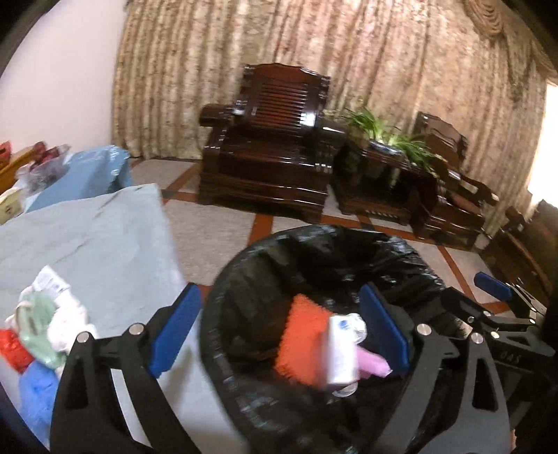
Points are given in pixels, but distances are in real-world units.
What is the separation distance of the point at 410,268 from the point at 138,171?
2.12 meters

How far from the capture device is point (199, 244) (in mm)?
1029

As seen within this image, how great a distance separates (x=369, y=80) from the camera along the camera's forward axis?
1426 mm

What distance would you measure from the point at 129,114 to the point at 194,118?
80.8 centimetres

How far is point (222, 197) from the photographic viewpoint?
1.39 meters

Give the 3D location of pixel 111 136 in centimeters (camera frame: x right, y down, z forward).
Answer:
(-193.9, -107.0, 170.6)

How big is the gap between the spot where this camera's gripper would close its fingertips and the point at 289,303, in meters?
0.21

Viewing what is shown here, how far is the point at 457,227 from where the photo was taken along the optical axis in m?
1.35

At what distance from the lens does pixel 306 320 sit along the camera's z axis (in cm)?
30.7

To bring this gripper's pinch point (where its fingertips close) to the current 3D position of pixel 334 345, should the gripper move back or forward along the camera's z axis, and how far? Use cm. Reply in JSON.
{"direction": "forward", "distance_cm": 10.7}

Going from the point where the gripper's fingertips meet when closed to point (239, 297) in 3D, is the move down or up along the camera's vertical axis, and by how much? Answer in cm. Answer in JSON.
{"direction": "down", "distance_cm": 4.7}

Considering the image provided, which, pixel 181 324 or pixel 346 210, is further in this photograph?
pixel 346 210

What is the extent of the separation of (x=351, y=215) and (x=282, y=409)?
4.927 ft

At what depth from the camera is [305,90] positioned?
57.13 inches

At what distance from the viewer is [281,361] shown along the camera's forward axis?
24.1 cm

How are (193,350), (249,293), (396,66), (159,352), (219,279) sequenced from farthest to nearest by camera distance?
(396,66) > (249,293) > (219,279) > (193,350) > (159,352)

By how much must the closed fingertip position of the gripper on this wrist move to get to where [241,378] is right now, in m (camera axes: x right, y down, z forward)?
(-0.033, 0.091, 0.018)

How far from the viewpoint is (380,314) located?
8.5 cm

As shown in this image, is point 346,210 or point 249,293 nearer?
point 249,293

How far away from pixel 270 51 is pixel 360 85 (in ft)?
2.71

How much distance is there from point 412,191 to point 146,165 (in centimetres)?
240.8

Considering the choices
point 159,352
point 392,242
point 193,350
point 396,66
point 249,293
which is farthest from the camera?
point 396,66

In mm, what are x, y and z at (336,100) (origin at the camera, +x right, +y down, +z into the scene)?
(484, -1128, 1585)

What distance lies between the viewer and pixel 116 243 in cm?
26.6

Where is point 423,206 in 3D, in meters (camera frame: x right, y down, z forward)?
(1.123, -0.184, 1.411)

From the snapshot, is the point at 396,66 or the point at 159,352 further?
the point at 396,66

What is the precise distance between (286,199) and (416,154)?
1.08 metres
